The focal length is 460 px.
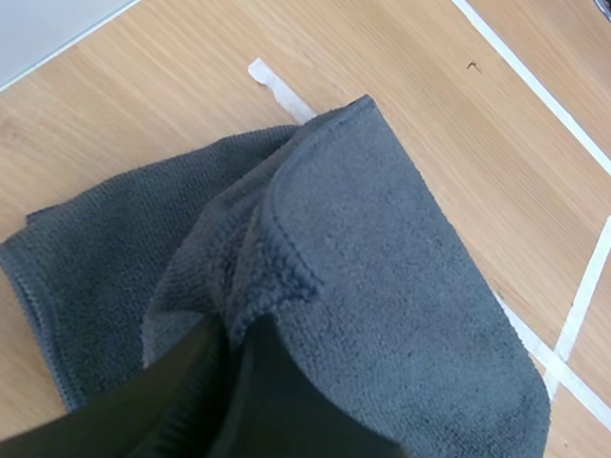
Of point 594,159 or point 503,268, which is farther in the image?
point 594,159

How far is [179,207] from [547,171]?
254mm

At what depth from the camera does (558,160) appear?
1.062 ft

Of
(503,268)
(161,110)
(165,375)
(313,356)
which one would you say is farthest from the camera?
(503,268)

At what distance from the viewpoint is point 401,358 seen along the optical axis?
0.188 metres

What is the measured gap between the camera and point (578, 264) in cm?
30.8

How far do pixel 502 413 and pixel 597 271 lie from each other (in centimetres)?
15.7

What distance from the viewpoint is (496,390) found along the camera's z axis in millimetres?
213

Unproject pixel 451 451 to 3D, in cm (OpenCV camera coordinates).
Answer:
(5.9, 9.0, 19.0)

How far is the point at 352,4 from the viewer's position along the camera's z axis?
0.901 ft

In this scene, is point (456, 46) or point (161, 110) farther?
point (456, 46)

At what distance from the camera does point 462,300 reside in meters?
0.218

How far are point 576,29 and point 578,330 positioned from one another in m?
0.245

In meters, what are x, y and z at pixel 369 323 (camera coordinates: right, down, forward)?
(0.025, 0.037, 0.182)

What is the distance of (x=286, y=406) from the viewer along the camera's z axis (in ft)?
0.230

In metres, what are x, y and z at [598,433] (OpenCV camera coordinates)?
(0.173, 0.121, 0.280)

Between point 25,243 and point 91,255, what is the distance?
23 millimetres

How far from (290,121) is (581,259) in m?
0.218

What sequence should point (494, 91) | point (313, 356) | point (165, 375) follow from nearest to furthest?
point (165, 375) < point (313, 356) < point (494, 91)

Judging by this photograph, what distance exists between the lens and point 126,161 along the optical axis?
197 mm

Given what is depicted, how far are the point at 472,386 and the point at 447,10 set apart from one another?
0.800ft

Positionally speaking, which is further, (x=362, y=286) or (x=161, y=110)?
(x=161, y=110)

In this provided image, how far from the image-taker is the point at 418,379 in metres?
0.191
